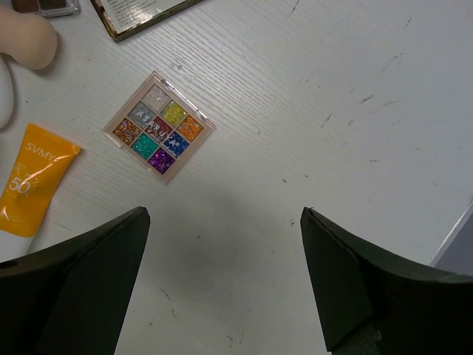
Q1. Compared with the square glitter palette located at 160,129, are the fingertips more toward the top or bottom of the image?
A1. bottom

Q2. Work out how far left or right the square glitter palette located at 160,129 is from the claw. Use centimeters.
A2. left 6.2

